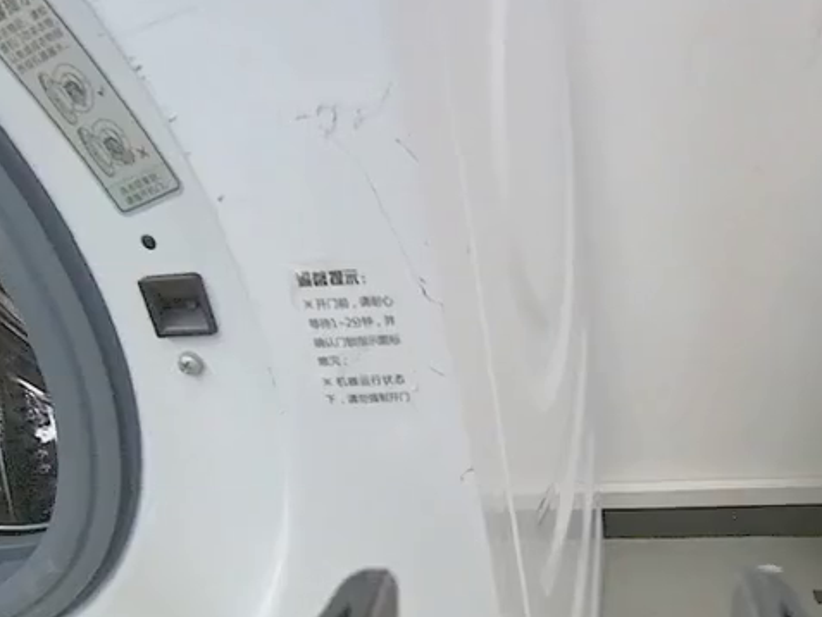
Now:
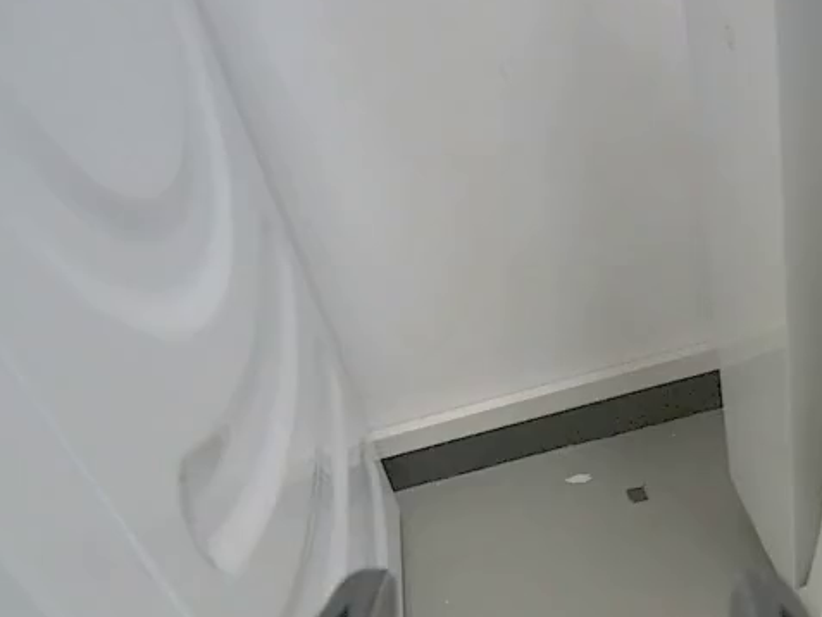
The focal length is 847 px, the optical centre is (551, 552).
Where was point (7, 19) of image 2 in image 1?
[519, 177]
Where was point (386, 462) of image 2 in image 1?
[605, 513]
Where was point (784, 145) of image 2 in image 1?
out of view
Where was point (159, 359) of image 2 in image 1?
[537, 428]
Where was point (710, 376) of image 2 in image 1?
out of view
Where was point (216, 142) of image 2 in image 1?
[569, 241]
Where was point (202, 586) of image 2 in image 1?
[537, 607]
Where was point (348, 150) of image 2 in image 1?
[656, 255]
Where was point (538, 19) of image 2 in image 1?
out of view
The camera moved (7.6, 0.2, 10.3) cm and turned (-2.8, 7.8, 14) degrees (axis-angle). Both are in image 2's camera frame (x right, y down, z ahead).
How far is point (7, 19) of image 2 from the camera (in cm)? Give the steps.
Match in image 1: (519, 177)
Lens distortion: too large to triangulate
Depth by eye: about 28.8 cm
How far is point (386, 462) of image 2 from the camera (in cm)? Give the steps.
Match in image 1: (605, 513)
Lens distortion: small
With the camera's turn undone = (605, 513) rotated by (2.8, -7.8, -14) degrees = (474, 474)
Disparity in x = 474 - 386 = 88 px
Pixels from centre = 474 - 551 = -77 px
Depth = (focal length * move right - pixels from centre * move ahead) / disparity = (847 * 7.6 - (-77) * 10.3) / 88 = (6437.2 - (-793.1)) / 88 = 7230.3 / 88 = 82.2 cm
